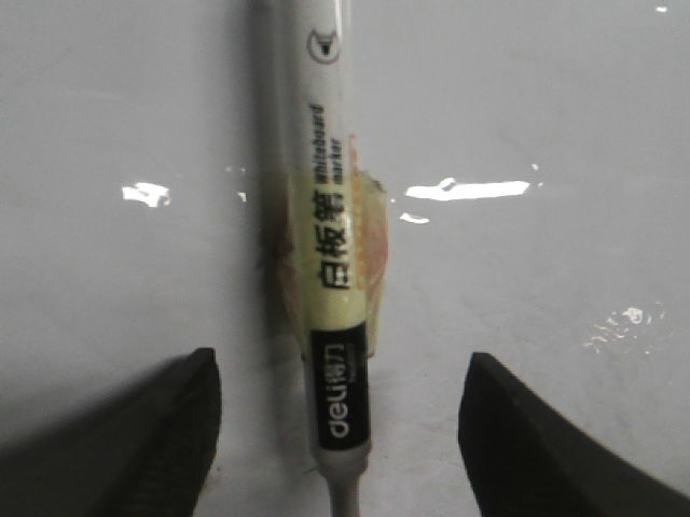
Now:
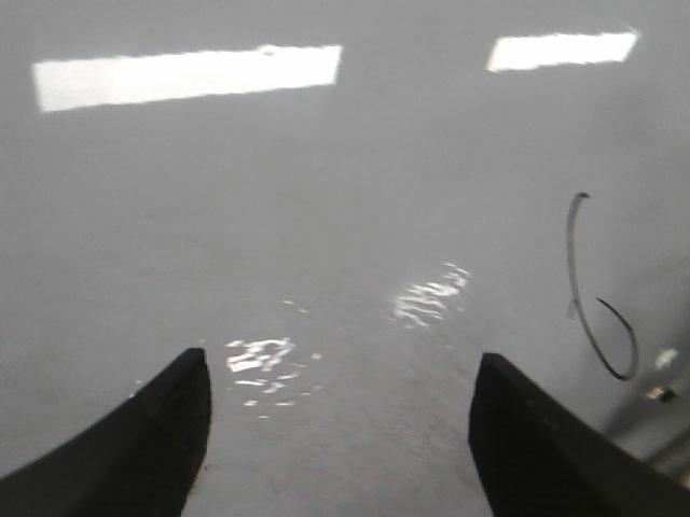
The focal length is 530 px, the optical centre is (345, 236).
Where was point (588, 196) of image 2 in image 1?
out of view
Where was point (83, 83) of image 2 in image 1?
out of view
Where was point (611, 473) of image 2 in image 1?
on the gripper
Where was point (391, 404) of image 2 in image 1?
hidden
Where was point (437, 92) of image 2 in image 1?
out of view
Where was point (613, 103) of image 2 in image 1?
out of view
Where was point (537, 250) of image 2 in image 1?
out of view
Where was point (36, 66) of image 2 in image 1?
out of view
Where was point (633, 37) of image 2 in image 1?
out of view
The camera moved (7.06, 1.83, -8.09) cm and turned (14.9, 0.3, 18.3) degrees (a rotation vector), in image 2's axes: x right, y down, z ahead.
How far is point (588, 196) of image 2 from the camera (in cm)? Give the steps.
In image 1: out of view, so can't triangulate
Depth by eye ≈ 31.2 cm
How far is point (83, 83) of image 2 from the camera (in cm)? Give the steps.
In image 1: out of view, so can't triangulate
Depth by eye ≈ 21.5 cm
